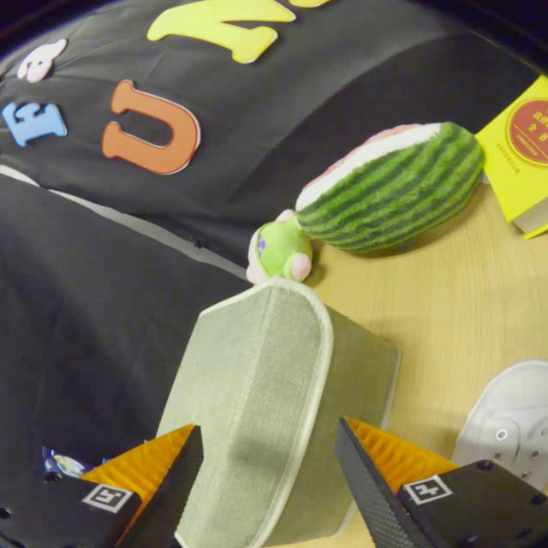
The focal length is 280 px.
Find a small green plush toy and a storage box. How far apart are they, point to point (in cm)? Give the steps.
Small green plush toy: pixel (278, 253), depth ≈ 47.5 cm
Storage box: pixel (286, 369), depth ≈ 19.0 cm
Offset in the image plane ≈ 16.3 cm
Depth offset = 47.5 - 19.0 = 28.5 cm
Distance = √(offset in the image plane² + depth offset²) = √(16.3² + 28.5²) = 32.8 cm
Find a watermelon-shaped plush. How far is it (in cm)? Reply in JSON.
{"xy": [401, 182], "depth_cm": 23.3}
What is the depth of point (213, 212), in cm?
81.1
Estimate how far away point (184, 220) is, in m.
0.904
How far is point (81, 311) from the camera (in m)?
0.885
